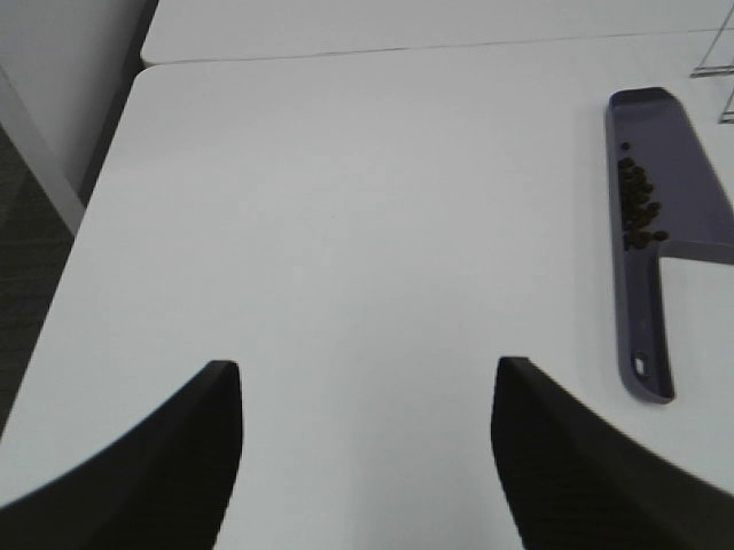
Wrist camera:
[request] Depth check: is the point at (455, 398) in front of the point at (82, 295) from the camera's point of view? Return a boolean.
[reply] True
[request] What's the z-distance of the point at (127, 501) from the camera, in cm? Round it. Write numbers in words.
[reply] Seven centimetres.
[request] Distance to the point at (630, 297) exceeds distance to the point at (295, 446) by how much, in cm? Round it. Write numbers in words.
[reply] Six centimetres.
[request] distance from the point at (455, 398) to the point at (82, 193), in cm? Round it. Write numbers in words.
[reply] Forty-four centimetres.
